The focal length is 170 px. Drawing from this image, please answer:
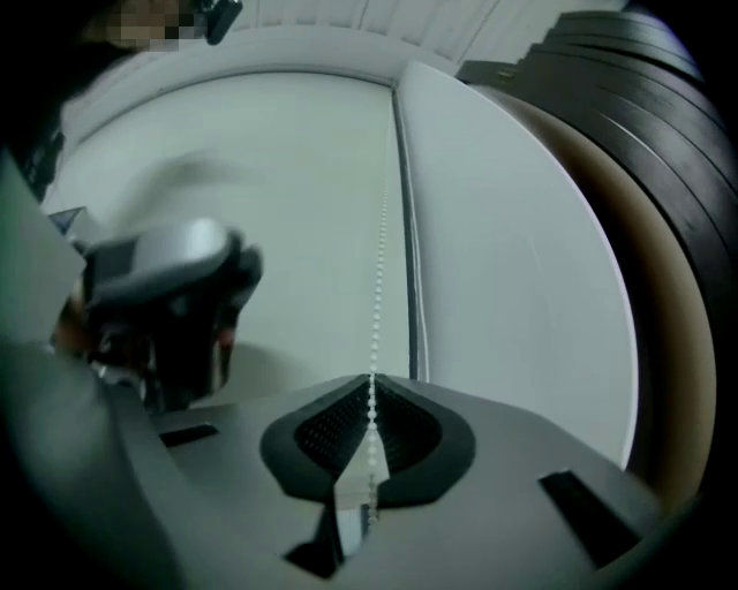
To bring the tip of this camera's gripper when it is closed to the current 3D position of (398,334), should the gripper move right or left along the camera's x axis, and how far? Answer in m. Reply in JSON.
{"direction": "right", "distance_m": 0.041}

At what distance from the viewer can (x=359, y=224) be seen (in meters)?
0.25

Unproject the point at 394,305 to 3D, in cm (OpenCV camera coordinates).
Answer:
(3.1, 1.8, 22.2)

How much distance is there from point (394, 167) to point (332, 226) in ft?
0.72

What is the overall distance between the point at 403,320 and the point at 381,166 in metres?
0.31

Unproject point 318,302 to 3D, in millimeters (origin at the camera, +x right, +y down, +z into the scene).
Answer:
(-60, 12, 195)

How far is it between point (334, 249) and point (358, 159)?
0.22 metres

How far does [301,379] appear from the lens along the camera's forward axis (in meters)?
0.16

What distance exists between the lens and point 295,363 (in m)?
0.17

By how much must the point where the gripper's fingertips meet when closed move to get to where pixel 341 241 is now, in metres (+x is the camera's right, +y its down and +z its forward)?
(-0.032, -0.121, 0.122)

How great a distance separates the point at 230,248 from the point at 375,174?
313mm

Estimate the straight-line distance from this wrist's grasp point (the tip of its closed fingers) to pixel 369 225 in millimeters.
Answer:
210

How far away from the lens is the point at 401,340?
210 millimetres

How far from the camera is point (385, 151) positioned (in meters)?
0.33

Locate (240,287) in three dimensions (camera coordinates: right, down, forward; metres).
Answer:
(-0.069, -0.002, 0.079)

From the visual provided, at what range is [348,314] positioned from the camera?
0.20m

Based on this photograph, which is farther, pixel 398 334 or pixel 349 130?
pixel 349 130

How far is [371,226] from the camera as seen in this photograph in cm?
25.1

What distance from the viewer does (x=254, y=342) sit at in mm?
161

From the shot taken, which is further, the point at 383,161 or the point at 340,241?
the point at 383,161

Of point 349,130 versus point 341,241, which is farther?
point 349,130

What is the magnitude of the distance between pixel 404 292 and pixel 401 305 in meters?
0.02

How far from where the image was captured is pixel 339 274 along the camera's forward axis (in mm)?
213
